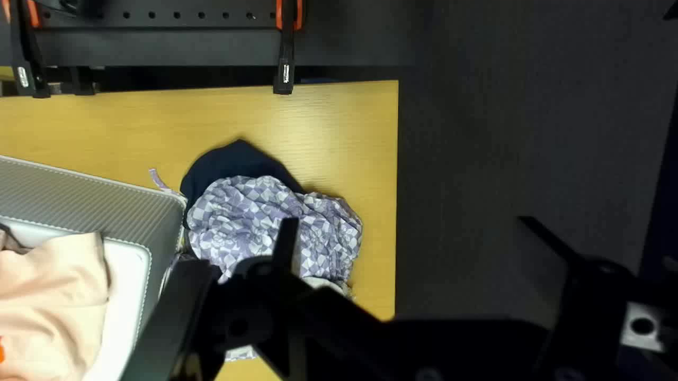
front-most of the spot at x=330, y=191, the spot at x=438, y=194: The spot at x=330, y=191
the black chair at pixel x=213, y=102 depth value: Can't see any black chair
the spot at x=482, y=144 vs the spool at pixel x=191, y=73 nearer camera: Not in frame
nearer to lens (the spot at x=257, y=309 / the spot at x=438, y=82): The spot at x=257, y=309
